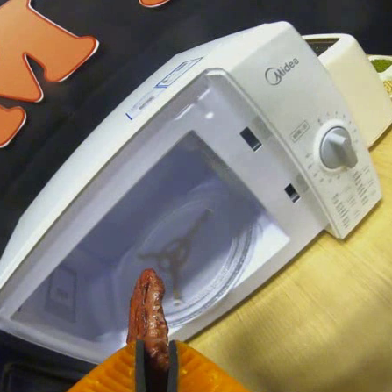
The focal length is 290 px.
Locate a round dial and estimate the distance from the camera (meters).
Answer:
(337,148), 0.218 meters

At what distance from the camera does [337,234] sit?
282 mm

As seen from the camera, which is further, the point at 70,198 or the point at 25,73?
the point at 25,73

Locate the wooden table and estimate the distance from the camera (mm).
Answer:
(373, 321), 209 mm

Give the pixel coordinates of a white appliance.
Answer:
(359,75)

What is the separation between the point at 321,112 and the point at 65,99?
1.667 feet

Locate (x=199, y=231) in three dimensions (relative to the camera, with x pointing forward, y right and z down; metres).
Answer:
(0.408, 0.006, 0.058)

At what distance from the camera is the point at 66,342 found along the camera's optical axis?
0.247m

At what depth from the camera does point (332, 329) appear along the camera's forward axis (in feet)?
0.763

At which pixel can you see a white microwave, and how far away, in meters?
(285,89), 0.187 meters

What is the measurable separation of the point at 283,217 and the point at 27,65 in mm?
573

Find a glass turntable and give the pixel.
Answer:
(215, 247)

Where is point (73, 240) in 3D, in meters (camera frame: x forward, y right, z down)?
(0.195, -0.089, 0.036)

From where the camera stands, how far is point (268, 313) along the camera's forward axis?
0.294 m

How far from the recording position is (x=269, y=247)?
316 mm

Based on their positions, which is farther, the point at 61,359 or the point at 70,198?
the point at 61,359

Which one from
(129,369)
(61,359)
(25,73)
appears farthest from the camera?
(25,73)

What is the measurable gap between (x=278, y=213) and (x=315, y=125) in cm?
11.3

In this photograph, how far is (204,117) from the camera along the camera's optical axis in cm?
20.8

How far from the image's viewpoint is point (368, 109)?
0.295 metres

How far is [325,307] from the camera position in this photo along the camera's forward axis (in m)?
0.255

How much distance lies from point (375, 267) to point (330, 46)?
30.4 centimetres
